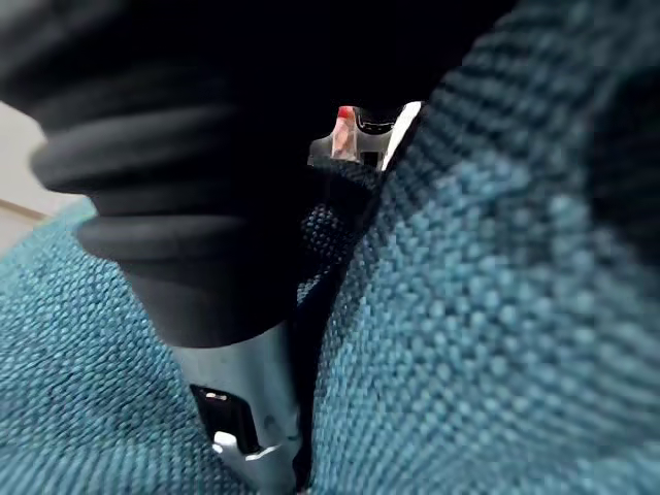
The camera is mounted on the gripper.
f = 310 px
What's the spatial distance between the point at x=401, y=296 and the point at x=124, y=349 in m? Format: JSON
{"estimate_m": 0.071}
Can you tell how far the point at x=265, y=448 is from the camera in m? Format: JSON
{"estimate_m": 0.075}
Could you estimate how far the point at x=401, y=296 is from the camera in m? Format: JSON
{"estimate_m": 0.053}
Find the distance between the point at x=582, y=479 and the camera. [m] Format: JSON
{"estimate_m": 0.036}
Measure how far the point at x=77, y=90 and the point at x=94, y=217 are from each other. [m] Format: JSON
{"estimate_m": 0.028}
